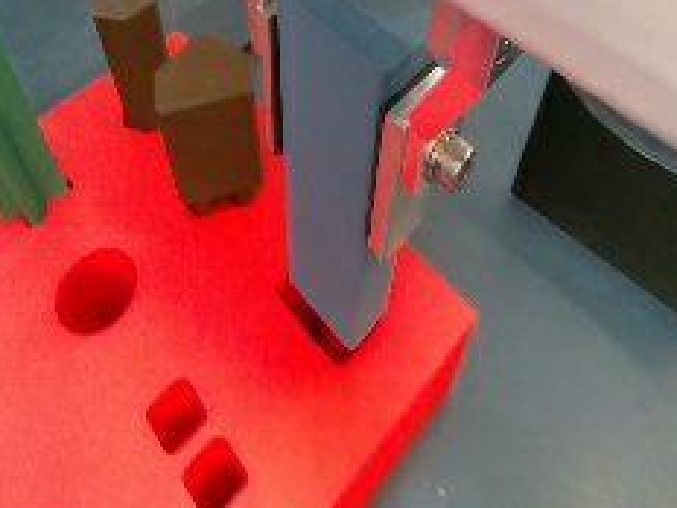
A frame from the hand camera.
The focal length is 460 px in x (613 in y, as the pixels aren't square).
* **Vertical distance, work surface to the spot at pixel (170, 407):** 0.041 metres.
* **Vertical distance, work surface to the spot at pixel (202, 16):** 0.029 metres.
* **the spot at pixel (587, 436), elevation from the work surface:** 0.000 metres.
